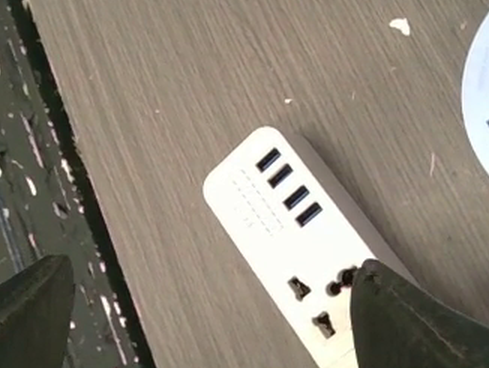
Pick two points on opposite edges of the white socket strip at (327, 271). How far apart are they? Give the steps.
Real size ≈ 5.3 cm
Endpoints: (278, 306), (379, 236)
Size in pixels = √((379 - 278)² + (306 - 236)²) = 123 px
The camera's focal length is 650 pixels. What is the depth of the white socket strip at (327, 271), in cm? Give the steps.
Distance from the camera = focal length × real size / size in pixels = 650 × 5.3 / 123 = 28.0 cm
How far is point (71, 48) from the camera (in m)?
0.391
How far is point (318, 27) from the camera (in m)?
0.314
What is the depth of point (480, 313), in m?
0.272
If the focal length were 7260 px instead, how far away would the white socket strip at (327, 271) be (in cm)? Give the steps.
Distance from the camera = focal length × real size / size in pixels = 7260 × 5.3 / 123 = 312.8 cm
